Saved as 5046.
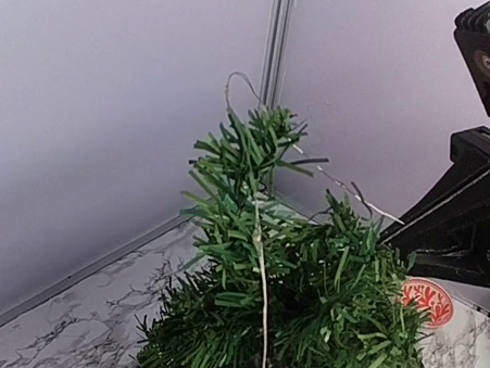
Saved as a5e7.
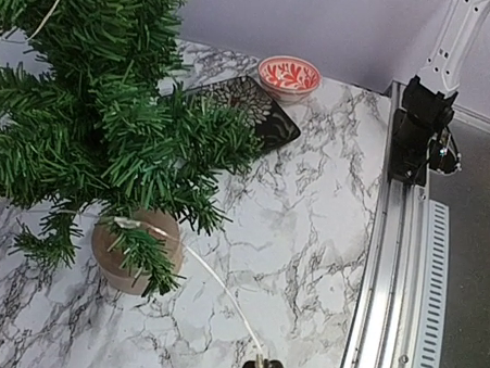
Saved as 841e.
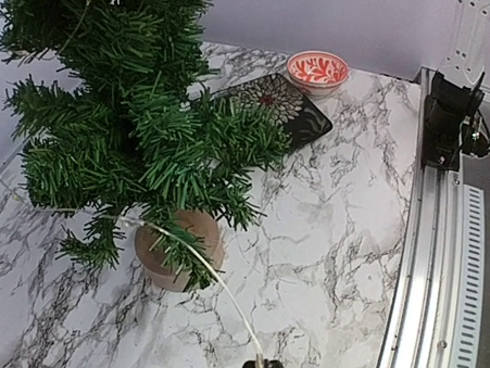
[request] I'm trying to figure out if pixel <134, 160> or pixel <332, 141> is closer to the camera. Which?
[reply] Pixel <134, 160>
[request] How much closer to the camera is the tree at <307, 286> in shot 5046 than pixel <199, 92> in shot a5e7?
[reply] 50.6 centimetres
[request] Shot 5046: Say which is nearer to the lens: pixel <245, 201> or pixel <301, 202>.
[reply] Pixel <245, 201>
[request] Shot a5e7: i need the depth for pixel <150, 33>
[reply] Around 22.4 centimetres
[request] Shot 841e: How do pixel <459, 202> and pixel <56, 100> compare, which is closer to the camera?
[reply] Pixel <56, 100>
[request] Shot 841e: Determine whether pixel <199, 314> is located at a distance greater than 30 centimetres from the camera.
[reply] Yes
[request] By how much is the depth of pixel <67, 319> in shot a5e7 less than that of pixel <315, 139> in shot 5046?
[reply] 45.8 centimetres
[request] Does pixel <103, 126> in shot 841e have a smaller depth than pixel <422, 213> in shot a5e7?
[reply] Yes
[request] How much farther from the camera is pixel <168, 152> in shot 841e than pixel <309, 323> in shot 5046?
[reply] 8.8 centimetres
